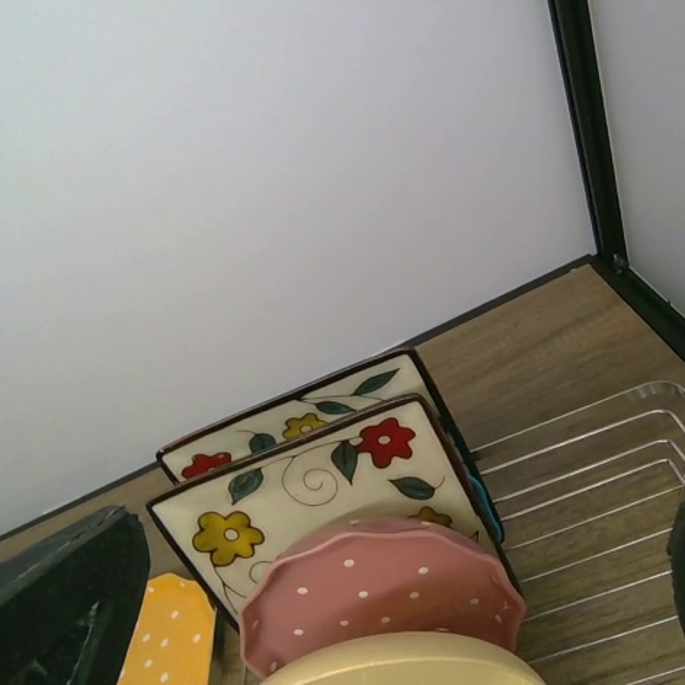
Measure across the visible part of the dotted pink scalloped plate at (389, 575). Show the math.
True size ~ 17.2 cm
Opposite edges: (243, 606), (506, 577)
Apparent size = sqrt((506 - 243)**2 + (606 - 577)**2) = 265 px
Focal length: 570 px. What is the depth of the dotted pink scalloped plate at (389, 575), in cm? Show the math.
Distance from the camera = focal length * true size / apparent size = 570 * 17.2 / 265 = 37.0 cm
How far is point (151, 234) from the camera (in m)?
0.63
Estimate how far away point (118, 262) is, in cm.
64.0
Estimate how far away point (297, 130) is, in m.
0.60
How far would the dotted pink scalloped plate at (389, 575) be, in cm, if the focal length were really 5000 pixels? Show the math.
Distance from the camera = focal length * true size / apparent size = 5000 * 17.2 / 265 = 324.5 cm
